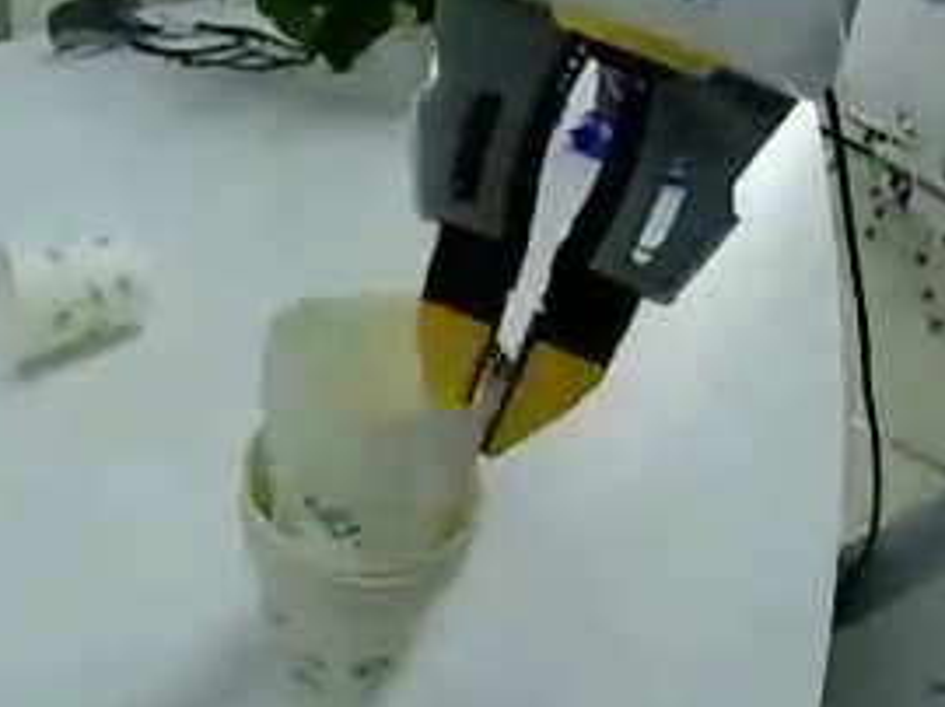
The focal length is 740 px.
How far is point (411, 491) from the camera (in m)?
0.202
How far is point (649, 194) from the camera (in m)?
0.161
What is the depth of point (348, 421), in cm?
19.3
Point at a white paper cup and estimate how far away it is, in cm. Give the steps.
Position in the image: (341, 628)
Endpoints: (251, 553), (435, 595)
Apparent size = √((435 - 251)² + (595 - 553)²) = 189 px
Real size ≈ 5.7 cm
Depth = focal length · real size / apparent size = 740 · 5.7 / 189 = 22.3 cm
